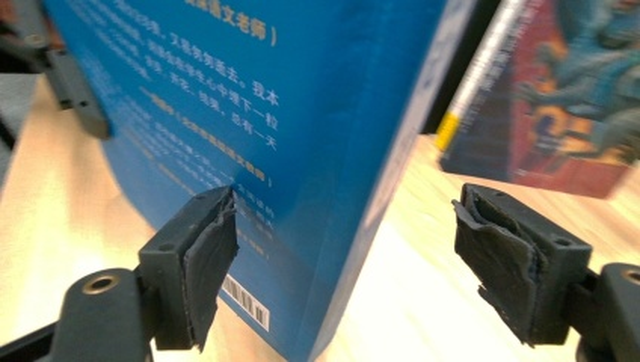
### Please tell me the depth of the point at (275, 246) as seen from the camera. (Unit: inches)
The depth is 4.5 inches.

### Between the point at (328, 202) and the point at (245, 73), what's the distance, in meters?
About 0.043 meters, straight-line.

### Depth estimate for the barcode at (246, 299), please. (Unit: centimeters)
Maybe 16.3 centimeters.

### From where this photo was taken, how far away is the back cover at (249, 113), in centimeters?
It's 9.7 centimeters away.

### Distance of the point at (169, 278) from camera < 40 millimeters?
No.

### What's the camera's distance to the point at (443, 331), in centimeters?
The camera is 19.4 centimeters from the point at (443, 331).

